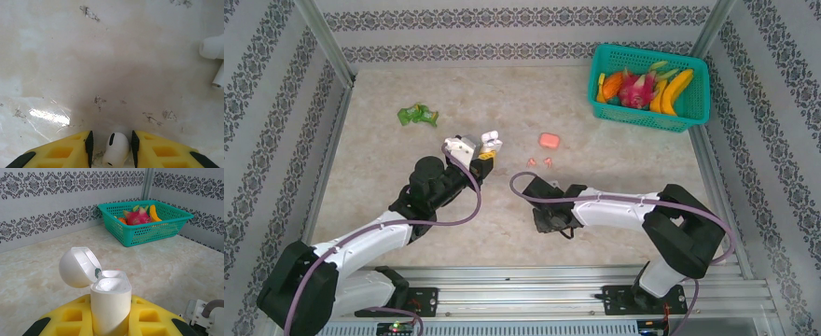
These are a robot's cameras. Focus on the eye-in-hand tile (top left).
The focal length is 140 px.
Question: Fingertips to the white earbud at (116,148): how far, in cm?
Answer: about 1.1 centimetres

